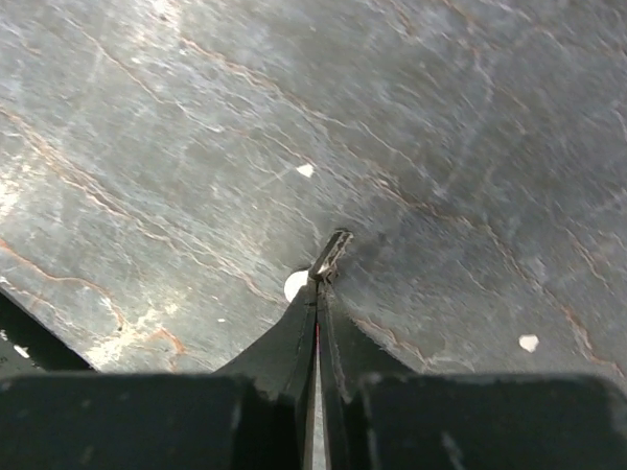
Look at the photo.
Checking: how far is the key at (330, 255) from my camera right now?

14.8 cm

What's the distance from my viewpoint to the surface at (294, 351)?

8.8 cm

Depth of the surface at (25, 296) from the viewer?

17.3 cm

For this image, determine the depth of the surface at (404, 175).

13.5 cm

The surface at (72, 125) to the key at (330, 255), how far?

9.0 cm

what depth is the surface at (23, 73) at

13.5 cm

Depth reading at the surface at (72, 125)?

14.1 cm

